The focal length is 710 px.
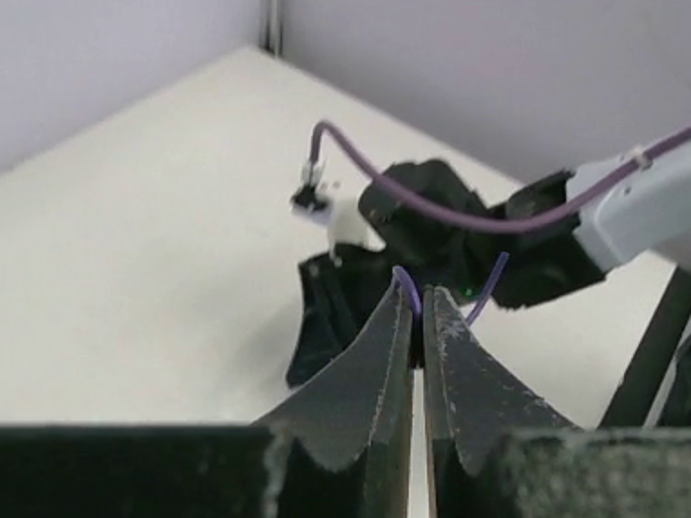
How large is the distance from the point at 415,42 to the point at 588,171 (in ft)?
1.83

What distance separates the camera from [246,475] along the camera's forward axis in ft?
0.11

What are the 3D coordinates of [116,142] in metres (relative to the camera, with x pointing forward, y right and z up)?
(0.902, -0.279, 0.145)

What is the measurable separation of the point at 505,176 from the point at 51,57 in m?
0.59

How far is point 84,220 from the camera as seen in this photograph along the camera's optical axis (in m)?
0.81

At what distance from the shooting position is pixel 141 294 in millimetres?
746

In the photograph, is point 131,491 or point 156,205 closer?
point 131,491

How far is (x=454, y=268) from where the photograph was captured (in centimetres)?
48.2

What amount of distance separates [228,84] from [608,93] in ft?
1.70

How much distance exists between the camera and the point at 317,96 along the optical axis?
1014 mm

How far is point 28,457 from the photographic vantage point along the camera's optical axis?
0.116 feet

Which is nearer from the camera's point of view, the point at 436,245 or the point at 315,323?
the point at 436,245

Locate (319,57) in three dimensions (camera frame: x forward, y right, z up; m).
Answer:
(1.089, -0.039, 0.311)

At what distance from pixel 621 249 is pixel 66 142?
2.274ft

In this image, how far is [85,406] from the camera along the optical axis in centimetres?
65.6

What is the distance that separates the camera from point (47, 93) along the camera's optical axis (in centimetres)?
84.8

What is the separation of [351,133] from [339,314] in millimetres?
456

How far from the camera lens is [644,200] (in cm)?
42.7

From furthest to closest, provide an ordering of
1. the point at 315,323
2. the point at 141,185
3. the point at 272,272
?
the point at 141,185 → the point at 272,272 → the point at 315,323

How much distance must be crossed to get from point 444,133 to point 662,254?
0.35 metres

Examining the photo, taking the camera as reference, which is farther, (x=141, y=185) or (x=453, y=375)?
(x=141, y=185)

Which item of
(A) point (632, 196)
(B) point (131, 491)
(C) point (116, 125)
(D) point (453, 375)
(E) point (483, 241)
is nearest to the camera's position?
(B) point (131, 491)

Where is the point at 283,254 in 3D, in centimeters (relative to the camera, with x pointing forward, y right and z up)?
(79.9, -6.7, 0.6)
